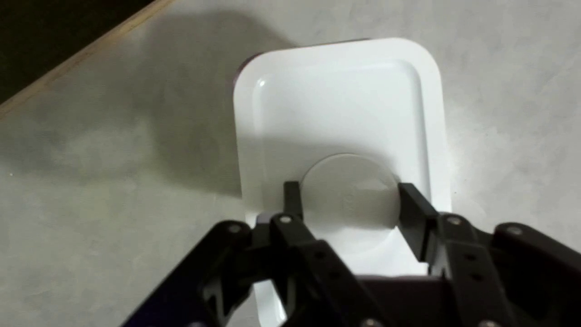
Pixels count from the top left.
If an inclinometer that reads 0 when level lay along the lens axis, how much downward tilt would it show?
77 degrees.

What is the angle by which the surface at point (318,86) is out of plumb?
80 degrees.

